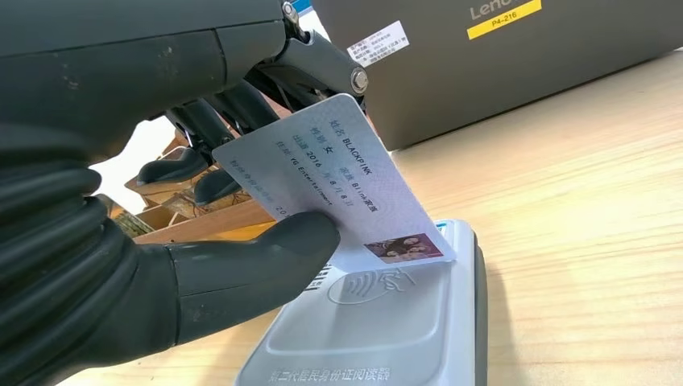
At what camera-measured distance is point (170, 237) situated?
0.233 metres

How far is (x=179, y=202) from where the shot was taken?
0.207 metres
